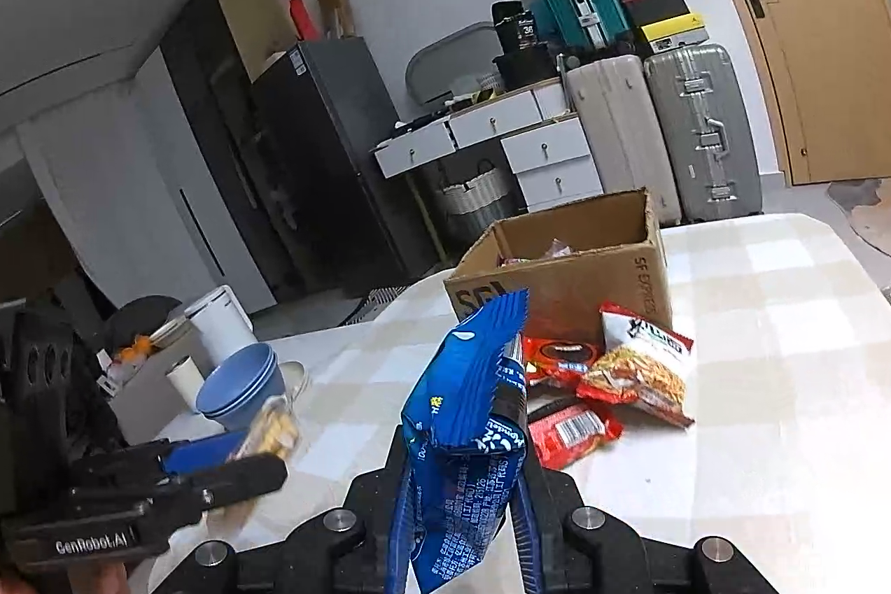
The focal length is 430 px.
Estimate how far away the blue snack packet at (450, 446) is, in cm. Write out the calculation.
Actual size ~ 3.1 cm
Edges: (406, 446), (525, 448)
Size in the image = sqrt((525 - 406)**2 + (448 - 446)**2) = 119 px
Depth = focal length * actual size / size in the image = 430 * 3.1 / 119 = 11.2 cm
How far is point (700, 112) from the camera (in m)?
1.280
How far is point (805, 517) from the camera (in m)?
0.163
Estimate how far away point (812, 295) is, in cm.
30.4
